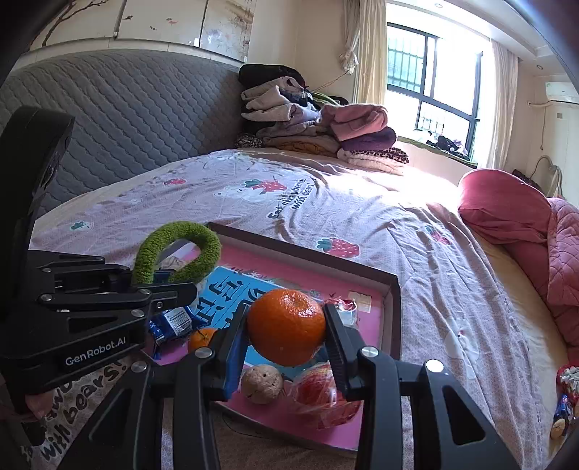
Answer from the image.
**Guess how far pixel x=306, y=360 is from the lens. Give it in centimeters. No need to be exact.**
Around 10 centimeters.

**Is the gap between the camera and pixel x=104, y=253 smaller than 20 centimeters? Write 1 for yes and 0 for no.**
0

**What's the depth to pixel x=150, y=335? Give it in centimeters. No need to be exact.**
Around 17 centimeters.

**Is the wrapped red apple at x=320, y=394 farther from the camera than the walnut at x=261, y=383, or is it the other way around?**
The walnut.

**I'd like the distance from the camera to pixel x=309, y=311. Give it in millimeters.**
Around 100 millimeters.

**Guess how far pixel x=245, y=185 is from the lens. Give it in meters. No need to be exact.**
Around 0.56 meters.

